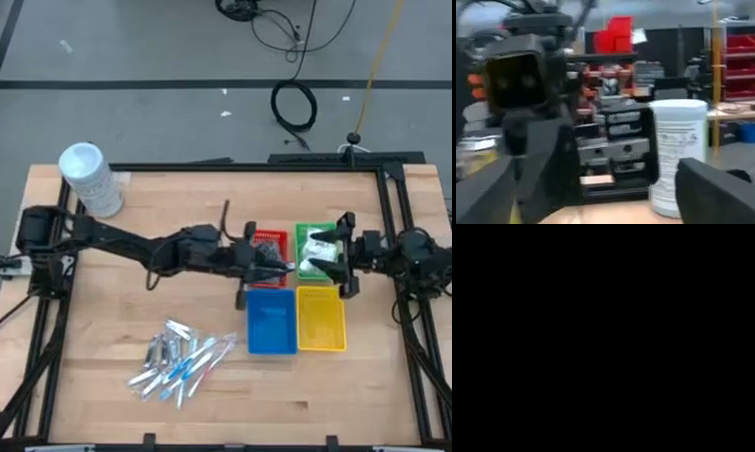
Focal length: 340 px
How far does the spot at (530, 221) lie from the point of view of this shot? Measure in centimetres. Roughly is fine. 16 cm
How much further from the camera does the spot at (643, 131) appear to be than the spot at (738, 222)? Measure in centimetres. Roughly is fine. 16 cm
Find the distance between the spot at (638, 203) and the camera. Measure in centimetres. Roughly is fine. 71 cm
Quick one: depth of the spot at (697, 1)? Measure in centimetres. Roughly is fine. 531 cm
Which object, the spot at (704, 125) or the spot at (674, 94), has more distance to the camera? the spot at (674, 94)
So how far is the spot at (704, 125) from the spot at (674, 94)? Measure in centimetres. Roughly is fine. 168 cm
